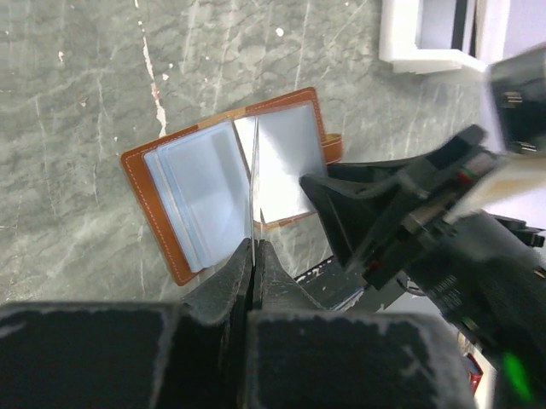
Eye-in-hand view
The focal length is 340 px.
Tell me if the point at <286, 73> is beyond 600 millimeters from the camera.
No.
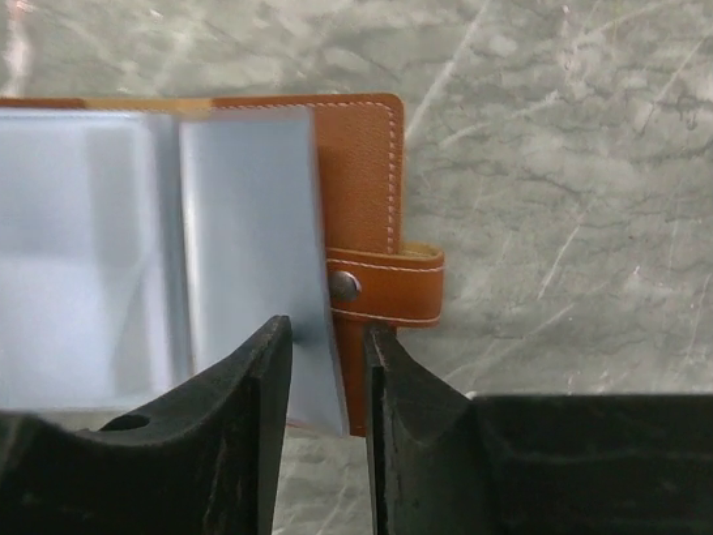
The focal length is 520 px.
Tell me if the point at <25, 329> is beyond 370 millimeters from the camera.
No.
